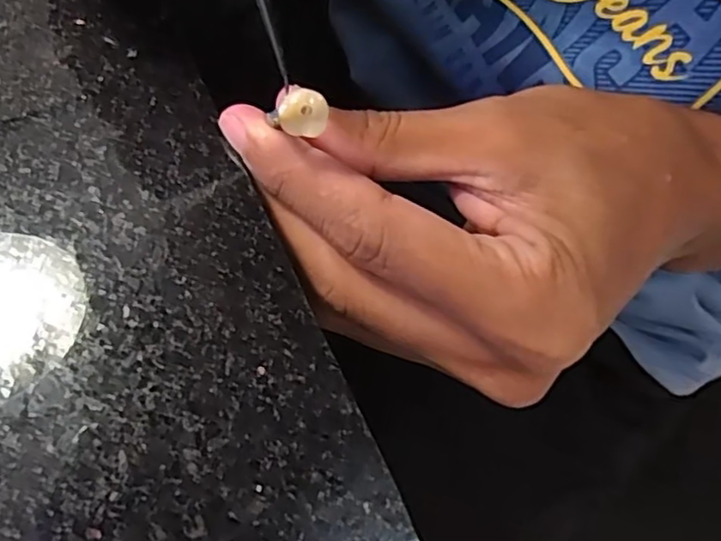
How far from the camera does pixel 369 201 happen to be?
0.473 feet

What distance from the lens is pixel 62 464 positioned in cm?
12.2

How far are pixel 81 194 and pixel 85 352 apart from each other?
0.128 ft

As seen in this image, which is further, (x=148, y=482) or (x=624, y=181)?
(x=624, y=181)

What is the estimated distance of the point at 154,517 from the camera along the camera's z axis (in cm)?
12.2

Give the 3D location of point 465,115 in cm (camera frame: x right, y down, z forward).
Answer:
(2.6, -4.0, 16.7)

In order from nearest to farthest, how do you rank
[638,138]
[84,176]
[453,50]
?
[84,176] → [638,138] → [453,50]

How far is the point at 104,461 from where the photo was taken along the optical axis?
124 millimetres

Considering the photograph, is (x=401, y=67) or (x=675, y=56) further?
(x=401, y=67)

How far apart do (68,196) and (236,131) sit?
4.4 cm

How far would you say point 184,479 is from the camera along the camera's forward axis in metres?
0.125

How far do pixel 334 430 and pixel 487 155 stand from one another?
78 millimetres

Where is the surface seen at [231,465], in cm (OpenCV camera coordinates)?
(-2.6, 3.7, 12.8)

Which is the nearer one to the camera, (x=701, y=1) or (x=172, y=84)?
(x=172, y=84)

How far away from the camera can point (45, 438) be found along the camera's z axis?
123mm

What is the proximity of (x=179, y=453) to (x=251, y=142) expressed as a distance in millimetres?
70

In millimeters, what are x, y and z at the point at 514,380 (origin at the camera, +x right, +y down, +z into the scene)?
(35, 25, 169)

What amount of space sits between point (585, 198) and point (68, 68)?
5.32 inches

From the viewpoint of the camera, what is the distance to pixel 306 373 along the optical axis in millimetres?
137

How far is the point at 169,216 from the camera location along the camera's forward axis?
145mm

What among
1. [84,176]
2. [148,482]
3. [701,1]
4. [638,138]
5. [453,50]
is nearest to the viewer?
[148,482]

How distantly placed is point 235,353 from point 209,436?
0.057 feet

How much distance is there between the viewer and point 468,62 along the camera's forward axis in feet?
0.929
